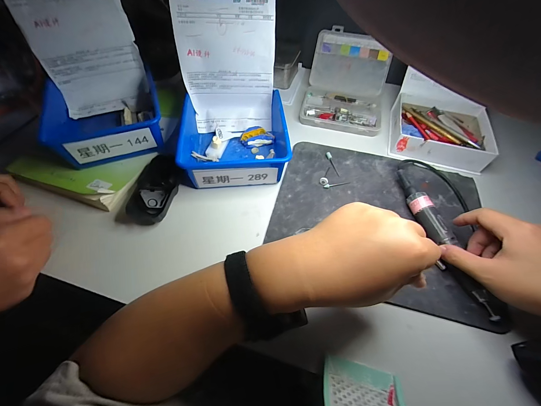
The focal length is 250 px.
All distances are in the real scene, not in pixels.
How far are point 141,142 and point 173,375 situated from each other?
1.025 feet

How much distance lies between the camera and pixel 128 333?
0.208m

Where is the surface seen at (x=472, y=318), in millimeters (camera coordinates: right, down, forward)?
(236, 135, 288)

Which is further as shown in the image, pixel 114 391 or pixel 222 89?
pixel 222 89

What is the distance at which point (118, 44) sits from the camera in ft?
1.299

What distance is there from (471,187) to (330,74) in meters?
0.340

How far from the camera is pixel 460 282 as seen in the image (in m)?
0.307

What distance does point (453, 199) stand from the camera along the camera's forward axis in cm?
38.8

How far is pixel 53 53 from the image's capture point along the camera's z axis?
0.379m

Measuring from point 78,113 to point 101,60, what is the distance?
96mm

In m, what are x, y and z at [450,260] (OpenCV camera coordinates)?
(0.215, 0.069, 0.294)

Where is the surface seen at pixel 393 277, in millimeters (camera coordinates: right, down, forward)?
(91, 55, 182)

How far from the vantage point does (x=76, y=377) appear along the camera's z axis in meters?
0.204

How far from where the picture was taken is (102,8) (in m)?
0.370

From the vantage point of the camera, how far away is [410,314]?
0.288m

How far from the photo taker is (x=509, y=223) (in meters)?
0.262

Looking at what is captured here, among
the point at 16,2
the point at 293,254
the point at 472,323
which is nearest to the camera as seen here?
the point at 293,254

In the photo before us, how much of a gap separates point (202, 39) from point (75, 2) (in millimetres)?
190

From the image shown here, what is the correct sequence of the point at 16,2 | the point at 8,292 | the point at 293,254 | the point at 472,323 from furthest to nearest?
the point at 16,2 → the point at 472,323 → the point at 8,292 → the point at 293,254

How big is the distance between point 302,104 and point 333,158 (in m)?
0.157

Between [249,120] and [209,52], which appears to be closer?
[209,52]

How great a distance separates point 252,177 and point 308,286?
212 mm

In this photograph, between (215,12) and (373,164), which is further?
(373,164)
